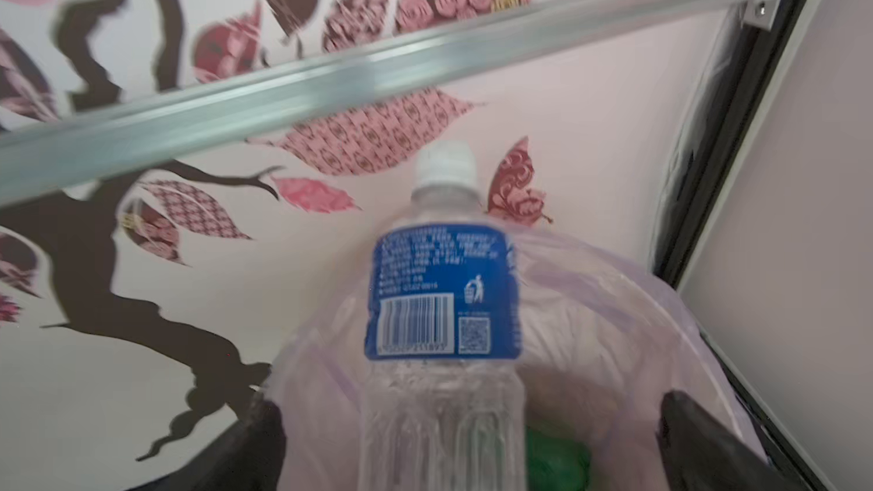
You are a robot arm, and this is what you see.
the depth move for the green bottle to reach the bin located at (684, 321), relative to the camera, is closer
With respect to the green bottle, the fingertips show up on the left side of the frame.
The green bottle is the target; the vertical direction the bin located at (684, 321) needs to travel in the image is down.
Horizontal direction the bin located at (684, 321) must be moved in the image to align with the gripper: left.
